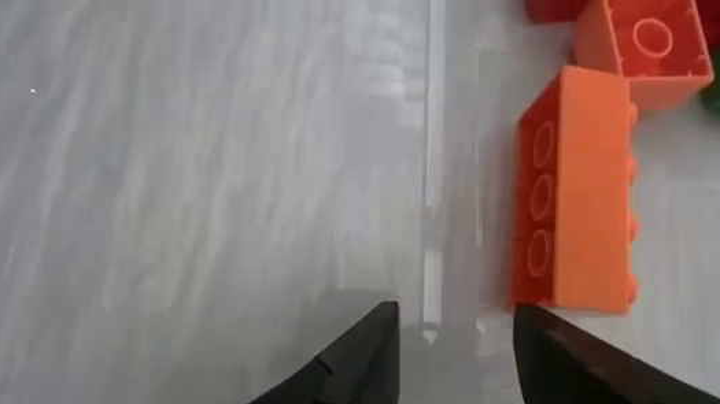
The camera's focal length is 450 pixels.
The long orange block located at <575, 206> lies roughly 4.3 centimeters from the fingertips.
